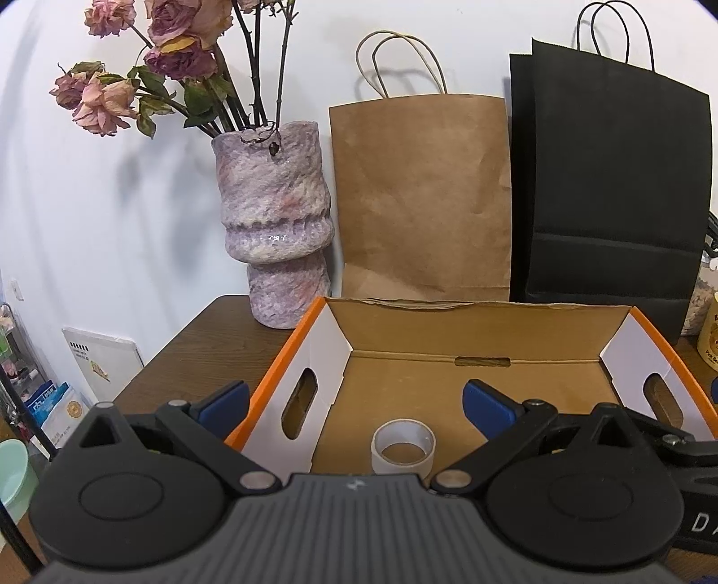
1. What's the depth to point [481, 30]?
11.4 inches
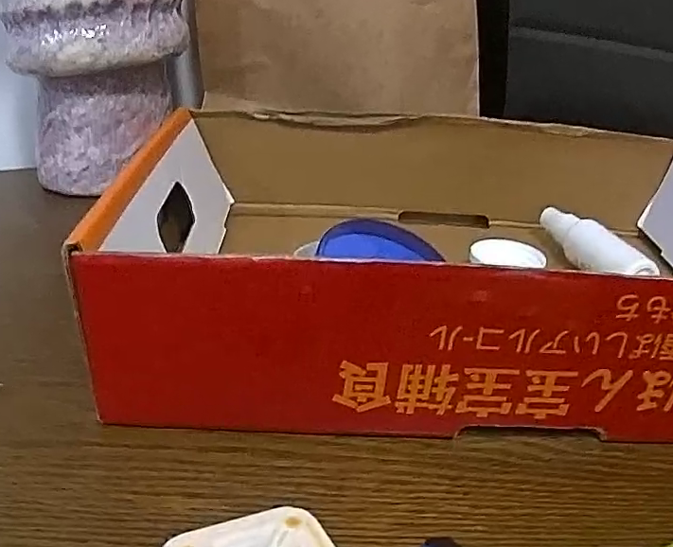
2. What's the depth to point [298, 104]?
19.9 inches
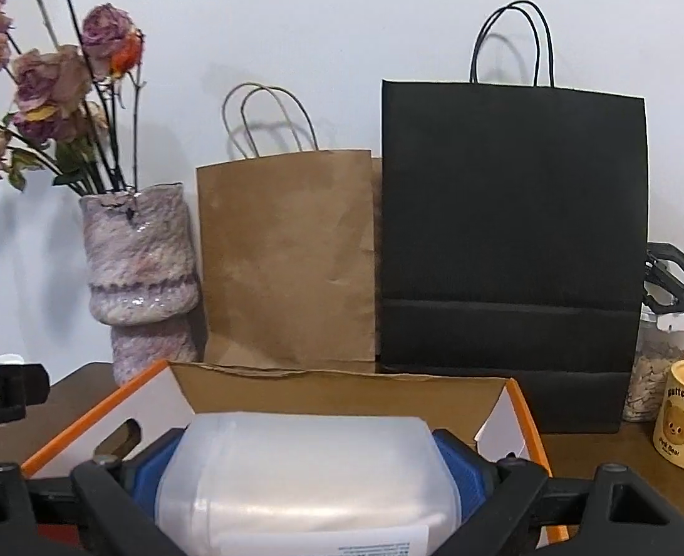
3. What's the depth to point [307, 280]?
18.8 inches
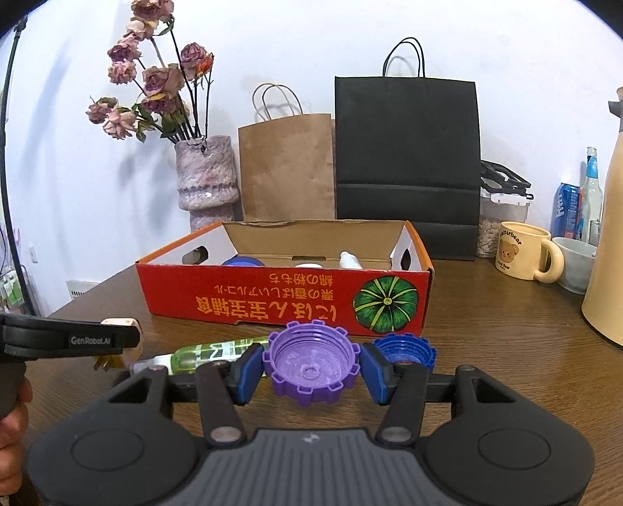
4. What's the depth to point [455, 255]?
18.3 inches
